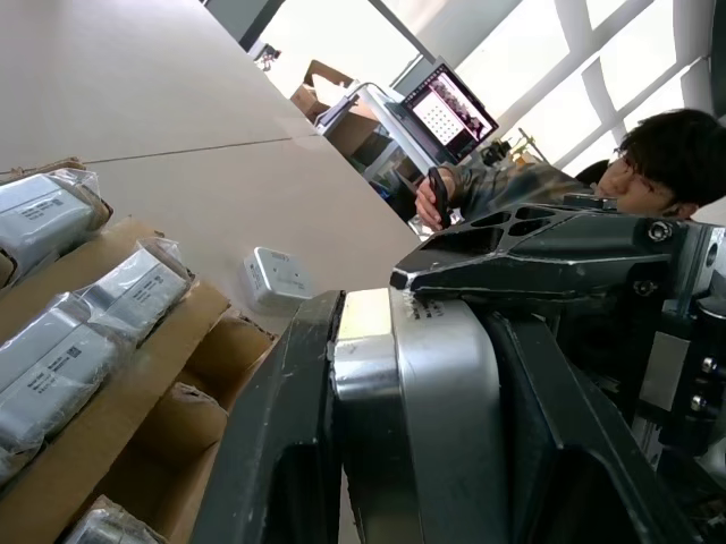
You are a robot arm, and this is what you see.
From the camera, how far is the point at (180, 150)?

Estimated at 349 mm.

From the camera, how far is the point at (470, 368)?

Estimated at 64 mm.

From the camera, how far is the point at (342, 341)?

Estimated at 71 mm.

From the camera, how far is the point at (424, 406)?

Estimated at 63 mm.

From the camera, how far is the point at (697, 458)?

Estimated at 106 mm.

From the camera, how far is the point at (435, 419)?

Estimated at 63 mm.

